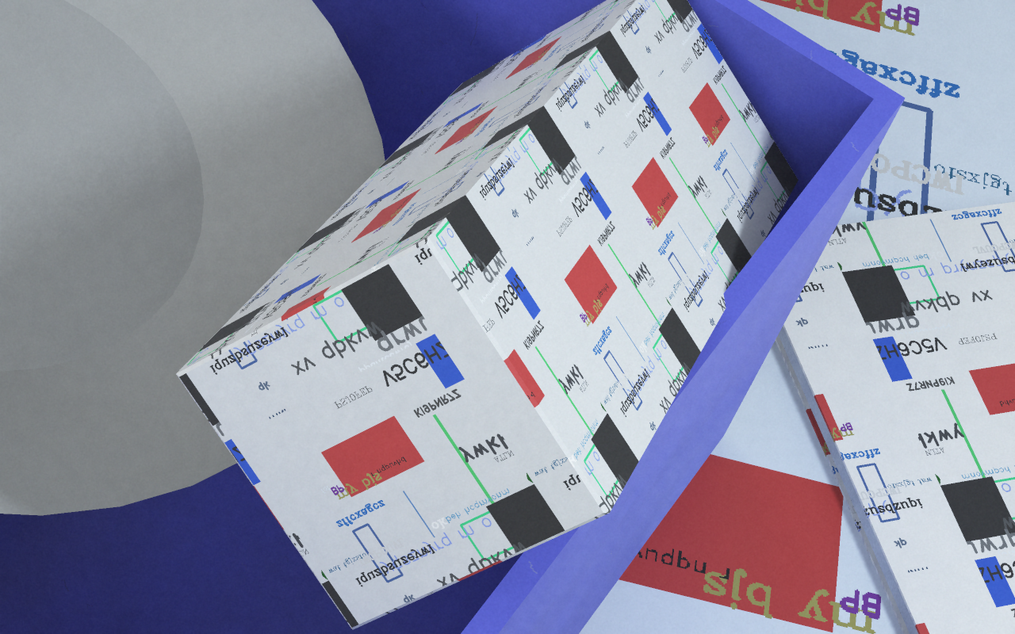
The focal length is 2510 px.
Query: Give me the depth of the box near (499, 308).
Result: 524 millimetres
Query: Guess how far the surface at (117, 310) is from the lens.
Result: 636 millimetres
Query: How much distance separates the camera from the surface at (95, 97)?
Result: 669 millimetres
Query: Where along the depth axis is the surface at (463, 185), counting from the camera?
Result: 546 millimetres
Query: Where along the depth axis is the surface at (676, 330), counting from the camera?
Result: 590 millimetres
Query: Estimate how far from the lens the surface at (343, 478) is.
Result: 542 millimetres
